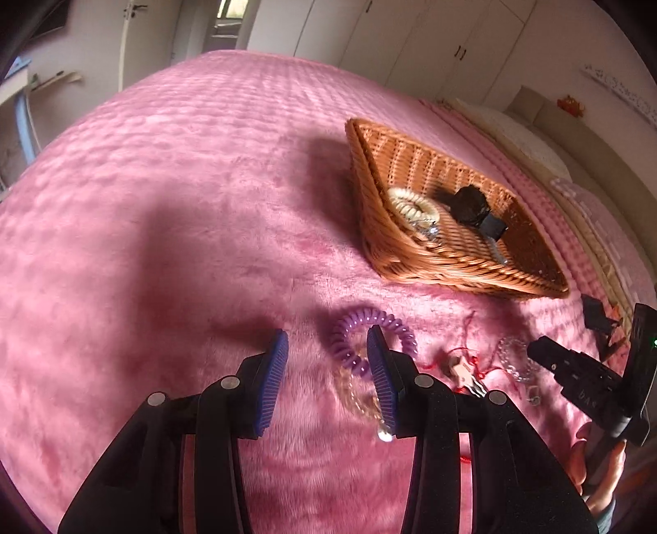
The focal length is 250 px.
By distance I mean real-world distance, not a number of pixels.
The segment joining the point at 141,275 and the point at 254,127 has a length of 0.237 meters.
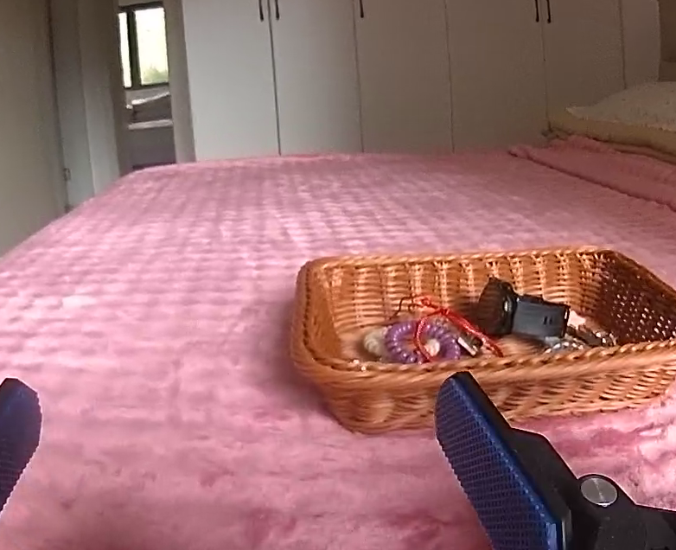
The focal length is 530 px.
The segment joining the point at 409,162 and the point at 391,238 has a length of 0.709 meters.
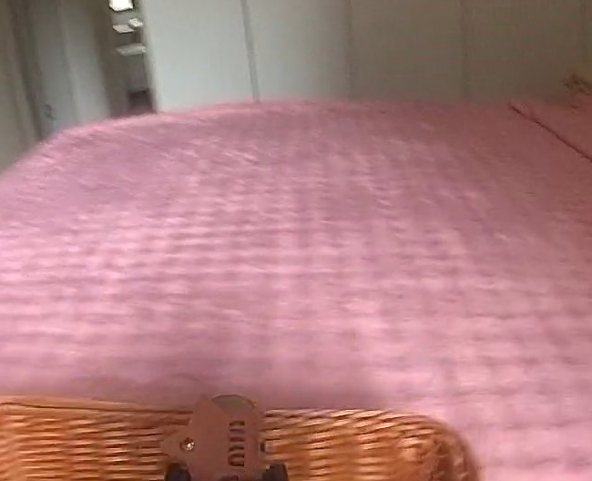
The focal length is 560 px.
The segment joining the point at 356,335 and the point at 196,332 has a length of 0.130 meters.
